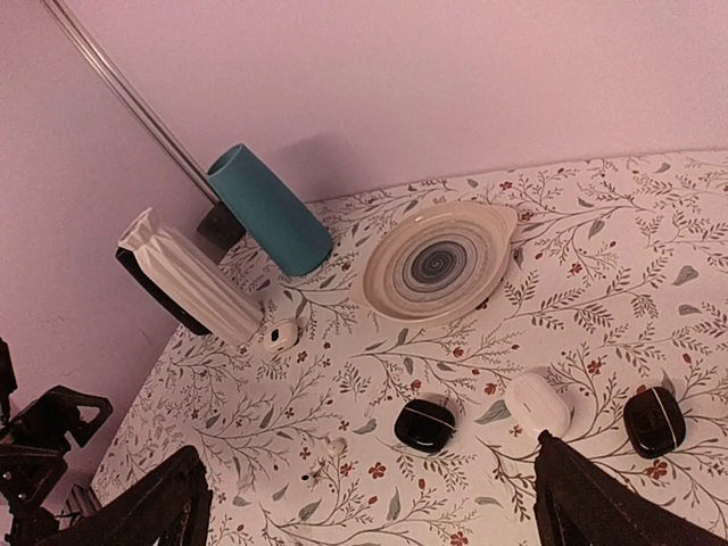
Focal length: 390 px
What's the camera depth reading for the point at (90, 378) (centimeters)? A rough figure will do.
64 centimetres
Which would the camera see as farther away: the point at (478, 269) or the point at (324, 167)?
the point at (324, 167)
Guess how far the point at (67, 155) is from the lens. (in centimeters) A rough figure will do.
60 centimetres
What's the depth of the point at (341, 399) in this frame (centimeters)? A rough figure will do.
41 centimetres
